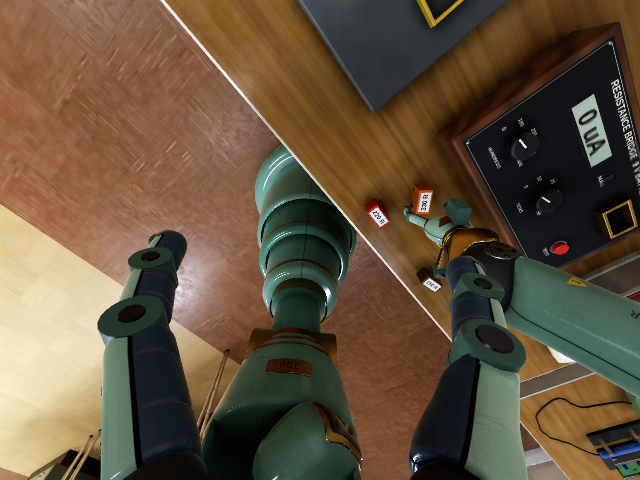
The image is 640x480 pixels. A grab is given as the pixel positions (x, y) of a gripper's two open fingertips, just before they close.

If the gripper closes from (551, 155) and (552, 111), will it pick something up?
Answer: No

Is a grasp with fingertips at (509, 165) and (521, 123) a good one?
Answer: Yes

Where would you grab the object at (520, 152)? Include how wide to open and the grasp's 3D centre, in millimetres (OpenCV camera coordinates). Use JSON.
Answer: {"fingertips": [[504, 165], [530, 123]], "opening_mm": 53, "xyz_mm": [247, -119, 336]}

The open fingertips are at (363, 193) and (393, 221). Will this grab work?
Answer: Yes

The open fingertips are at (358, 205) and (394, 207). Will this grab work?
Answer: Yes

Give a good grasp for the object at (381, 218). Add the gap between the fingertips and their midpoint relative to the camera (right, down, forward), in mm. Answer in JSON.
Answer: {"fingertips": [[365, 218], [387, 202]], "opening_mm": 45, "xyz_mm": [96, -49, 457]}

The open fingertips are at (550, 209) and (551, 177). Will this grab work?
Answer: Yes

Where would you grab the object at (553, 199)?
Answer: [[525, 213], [556, 180]]

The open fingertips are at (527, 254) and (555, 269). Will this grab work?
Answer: No

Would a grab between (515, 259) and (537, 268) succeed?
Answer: No

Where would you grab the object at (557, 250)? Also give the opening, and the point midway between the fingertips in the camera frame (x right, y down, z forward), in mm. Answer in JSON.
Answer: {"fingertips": [[546, 256], [570, 236]], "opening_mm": 42, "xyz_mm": [365, 10, 410]}

